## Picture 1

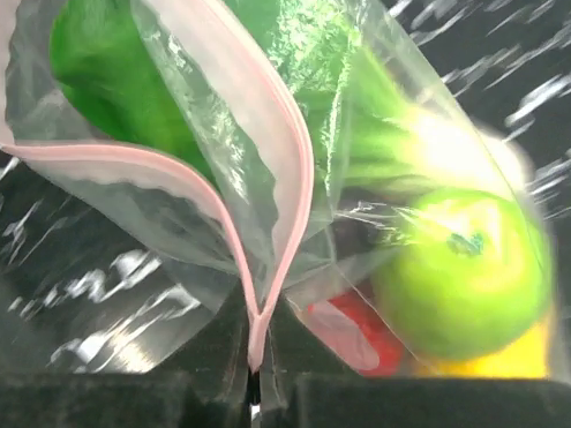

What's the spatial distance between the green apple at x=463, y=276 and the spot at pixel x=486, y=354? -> 1.5 in
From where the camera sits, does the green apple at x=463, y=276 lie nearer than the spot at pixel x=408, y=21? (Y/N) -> Y
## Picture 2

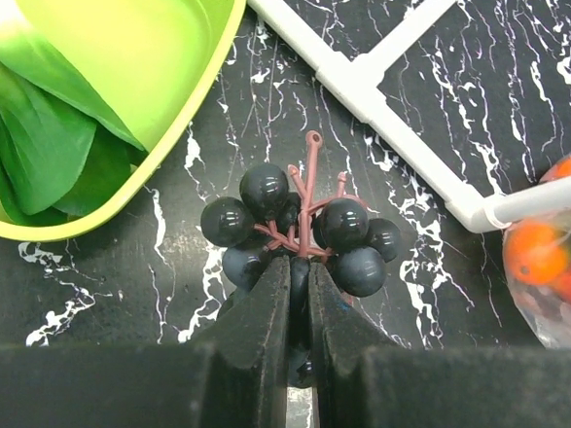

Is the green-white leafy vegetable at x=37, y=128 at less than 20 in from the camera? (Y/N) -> Y
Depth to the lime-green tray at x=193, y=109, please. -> 11.8 in
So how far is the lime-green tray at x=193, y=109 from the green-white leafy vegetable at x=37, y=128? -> 3.8 in
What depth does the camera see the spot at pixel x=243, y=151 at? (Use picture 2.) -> 15.3 in
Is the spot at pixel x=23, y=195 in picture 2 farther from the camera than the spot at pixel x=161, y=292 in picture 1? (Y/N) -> N
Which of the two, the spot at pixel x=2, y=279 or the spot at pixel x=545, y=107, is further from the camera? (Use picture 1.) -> the spot at pixel x=545, y=107
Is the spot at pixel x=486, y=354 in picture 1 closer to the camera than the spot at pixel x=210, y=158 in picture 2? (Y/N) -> Y
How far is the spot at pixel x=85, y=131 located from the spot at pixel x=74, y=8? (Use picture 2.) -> 6.7 in
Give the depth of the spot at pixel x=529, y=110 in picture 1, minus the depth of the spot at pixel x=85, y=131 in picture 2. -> 5.0 in
